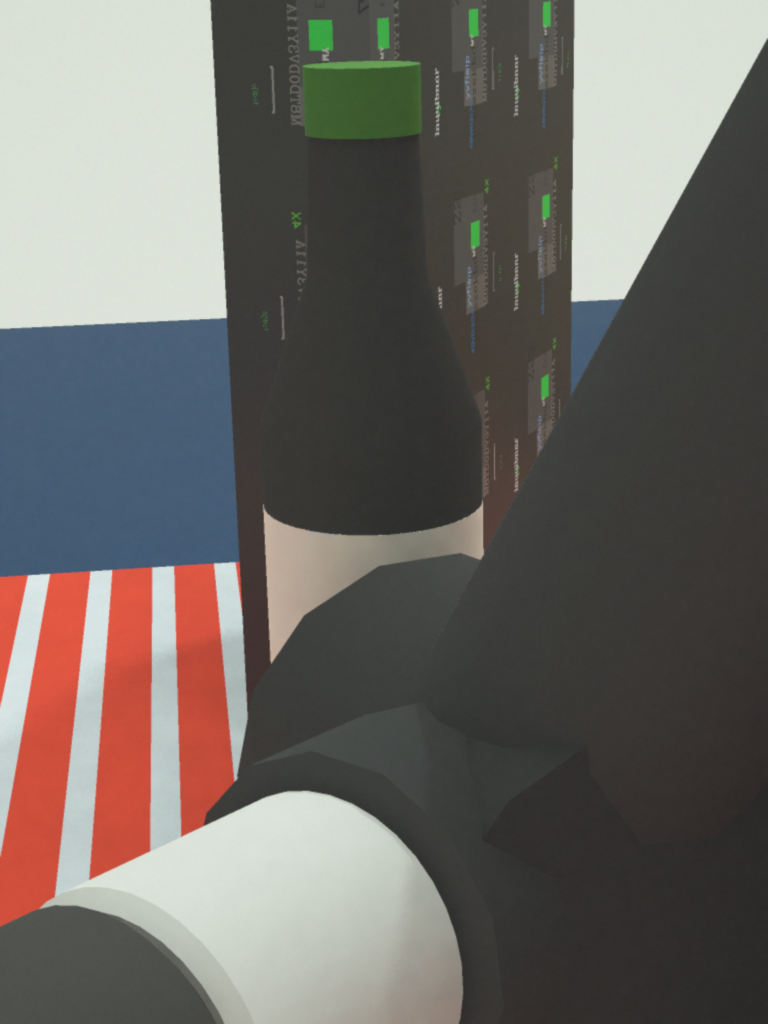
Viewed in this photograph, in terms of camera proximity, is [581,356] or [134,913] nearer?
[134,913]

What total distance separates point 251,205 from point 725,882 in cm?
27.8

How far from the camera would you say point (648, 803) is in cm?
33.5

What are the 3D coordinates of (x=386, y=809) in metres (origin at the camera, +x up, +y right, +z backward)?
(-0.056, 0.000, -0.328)

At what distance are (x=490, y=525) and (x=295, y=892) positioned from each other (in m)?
0.354

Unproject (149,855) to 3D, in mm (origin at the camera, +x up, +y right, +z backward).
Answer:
(-61, -42, -308)

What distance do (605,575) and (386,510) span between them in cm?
13.7

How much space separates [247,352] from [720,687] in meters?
0.277

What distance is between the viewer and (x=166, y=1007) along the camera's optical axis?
0.876 feet

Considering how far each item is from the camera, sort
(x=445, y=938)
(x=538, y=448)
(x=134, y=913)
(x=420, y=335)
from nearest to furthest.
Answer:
(x=134, y=913) → (x=445, y=938) → (x=420, y=335) → (x=538, y=448)

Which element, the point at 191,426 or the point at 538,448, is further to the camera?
the point at 191,426

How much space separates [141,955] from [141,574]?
0.496m

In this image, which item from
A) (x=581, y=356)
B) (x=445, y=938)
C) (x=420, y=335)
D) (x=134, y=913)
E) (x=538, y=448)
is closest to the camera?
(x=134, y=913)

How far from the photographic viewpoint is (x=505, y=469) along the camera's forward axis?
0.651 m

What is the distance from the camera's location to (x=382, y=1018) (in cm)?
30.0

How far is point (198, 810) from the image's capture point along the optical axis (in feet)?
1.805

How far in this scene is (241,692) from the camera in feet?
2.092

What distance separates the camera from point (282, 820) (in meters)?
0.319

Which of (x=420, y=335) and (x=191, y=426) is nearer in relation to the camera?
(x=420, y=335)

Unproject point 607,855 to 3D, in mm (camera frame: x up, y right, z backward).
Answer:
(-67, 44, -339)

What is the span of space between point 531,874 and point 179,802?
244mm

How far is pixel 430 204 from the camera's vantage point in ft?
1.841

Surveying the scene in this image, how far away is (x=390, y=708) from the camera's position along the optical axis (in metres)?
0.372
